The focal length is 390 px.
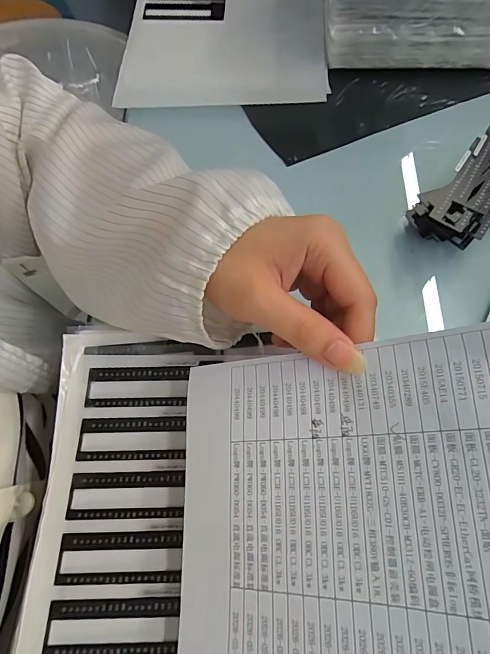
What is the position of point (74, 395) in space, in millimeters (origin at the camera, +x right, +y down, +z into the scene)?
(-106, 45, 271)

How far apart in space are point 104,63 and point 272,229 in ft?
2.246

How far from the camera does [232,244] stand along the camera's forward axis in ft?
0.649

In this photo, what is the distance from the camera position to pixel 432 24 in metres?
0.335

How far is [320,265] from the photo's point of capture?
0.190 meters

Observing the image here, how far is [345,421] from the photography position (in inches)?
7.30

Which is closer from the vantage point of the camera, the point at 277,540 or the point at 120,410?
the point at 277,540

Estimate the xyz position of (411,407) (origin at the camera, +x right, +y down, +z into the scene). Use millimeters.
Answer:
(76, 36, 168)

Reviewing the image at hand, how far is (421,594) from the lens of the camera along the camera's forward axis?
14.9cm

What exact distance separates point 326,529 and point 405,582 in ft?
0.126

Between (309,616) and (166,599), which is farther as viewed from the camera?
(166,599)

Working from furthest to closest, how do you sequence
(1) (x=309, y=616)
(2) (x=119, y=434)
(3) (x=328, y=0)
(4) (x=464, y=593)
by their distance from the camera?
(3) (x=328, y=0), (2) (x=119, y=434), (1) (x=309, y=616), (4) (x=464, y=593)

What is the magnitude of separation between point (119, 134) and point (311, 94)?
17.9 cm

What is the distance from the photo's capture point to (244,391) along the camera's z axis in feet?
0.711

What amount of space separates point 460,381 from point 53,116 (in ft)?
1.027

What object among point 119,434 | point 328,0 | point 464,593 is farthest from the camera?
point 328,0

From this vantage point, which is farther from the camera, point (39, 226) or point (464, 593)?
point (39, 226)

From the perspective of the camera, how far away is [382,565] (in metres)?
0.160

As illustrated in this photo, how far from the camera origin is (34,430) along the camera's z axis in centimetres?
34.4

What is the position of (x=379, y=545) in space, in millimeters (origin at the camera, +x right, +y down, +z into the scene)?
(59, 94, 163)

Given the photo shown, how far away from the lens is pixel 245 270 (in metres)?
0.192

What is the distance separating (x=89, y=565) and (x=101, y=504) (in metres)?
0.031

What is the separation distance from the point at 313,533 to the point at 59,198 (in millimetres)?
249
